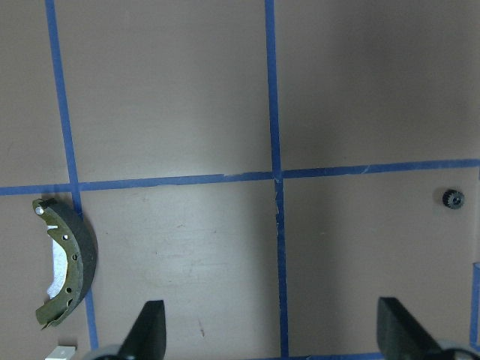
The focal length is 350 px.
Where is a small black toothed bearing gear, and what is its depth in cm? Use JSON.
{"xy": [454, 199], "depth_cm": 41.0}
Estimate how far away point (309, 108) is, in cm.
39.8
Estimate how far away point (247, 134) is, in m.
0.40
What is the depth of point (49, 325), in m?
0.41
